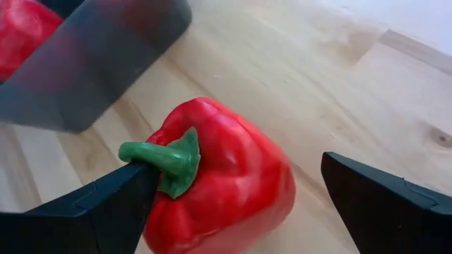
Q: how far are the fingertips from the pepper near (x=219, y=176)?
approximately 24 mm
